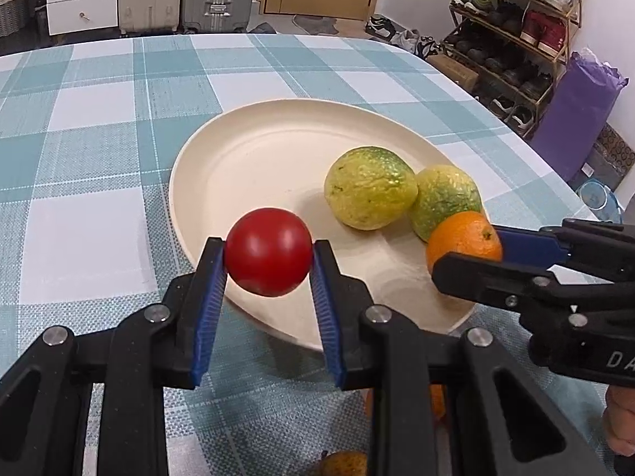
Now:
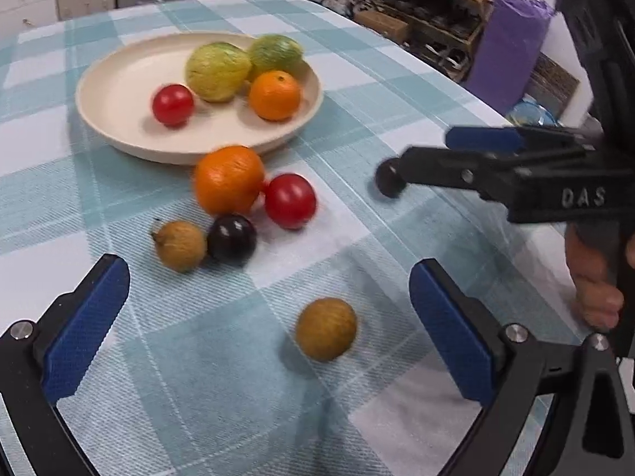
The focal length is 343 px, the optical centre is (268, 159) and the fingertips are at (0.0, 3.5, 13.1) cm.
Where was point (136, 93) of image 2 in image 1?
[247, 188]
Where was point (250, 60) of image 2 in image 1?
[417, 189]
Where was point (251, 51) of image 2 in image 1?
[422, 181]
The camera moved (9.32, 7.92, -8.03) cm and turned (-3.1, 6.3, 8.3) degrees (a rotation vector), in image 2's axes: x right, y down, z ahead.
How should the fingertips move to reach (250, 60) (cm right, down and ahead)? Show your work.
Match in image 1: (417, 189)
Lens distortion: small
Without the rotation = (417, 189) rotated by (3.1, -6.3, -8.3) degrees = (375, 151)
Disparity in x = 375 - 250 = 125 px
Pixels from centre = 375 - 268 = 107 px
Depth = (focal length * move right - pixels from centre * move ahead) / disparity = (343 * 9.32 - 107 * (-8.03)) / 125 = (3196.76 - (-859.21)) / 125 = 4055.97 / 125 = 32.4 cm
Right of the camera ~ -1.8 cm
Down from the camera ~ -9.7 cm
Offset = (right, down, depth) - fingertips = (-1.8, -9.7, 32.4) - (0.0, 3.5, 13.1) = (-1.8, -13.2, 19.3) cm
Would the fingertips close on that exact spot? no
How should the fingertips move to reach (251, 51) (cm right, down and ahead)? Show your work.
Match in image 1: (422, 181)
Lens distortion: small
Without the rotation = (422, 181) rotated by (3.1, -6.3, -8.3) degrees = (379, 143)
Disparity in x = 379 - 251 = 128 px
Pixels from centre = 379 - 268 = 111 px
Depth = (focal length * move right - pixels from centre * move ahead) / disparity = (343 * 9.32 - 111 * (-8.03)) / 128 = (3196.76 - (-891.33)) / 128 = 4088.09 / 128 = 31.9 cm
Right of the camera ~ -1.6 cm
Down from the camera ~ -10.5 cm
Offset = (right, down, depth) - fingertips = (-1.6, -10.5, 31.9) - (0.0, 3.5, 13.1) = (-1.6, -14.0, 18.8) cm
Would the fingertips close on that exact spot? no
